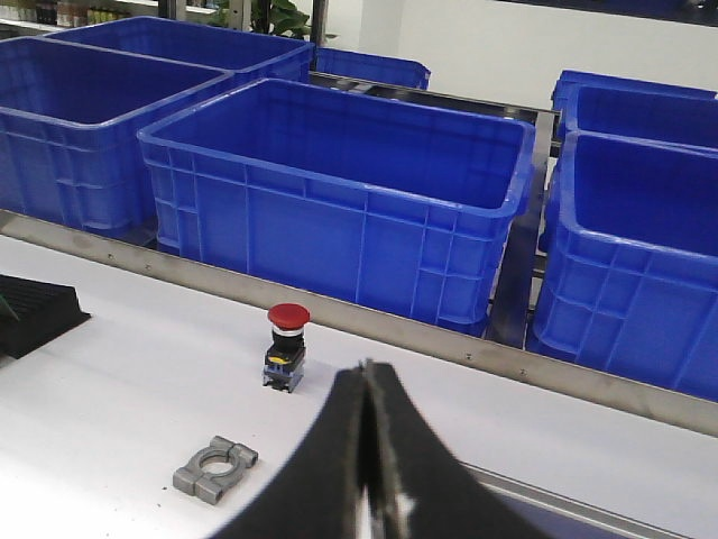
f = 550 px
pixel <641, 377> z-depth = 560mm.
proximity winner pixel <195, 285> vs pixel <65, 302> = Pixel <65, 302>.
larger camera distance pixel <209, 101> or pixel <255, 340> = Pixel <209, 101>.
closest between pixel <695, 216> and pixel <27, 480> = Pixel <27, 480>.
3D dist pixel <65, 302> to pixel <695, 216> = 784mm.
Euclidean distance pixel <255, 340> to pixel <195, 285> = 137mm.
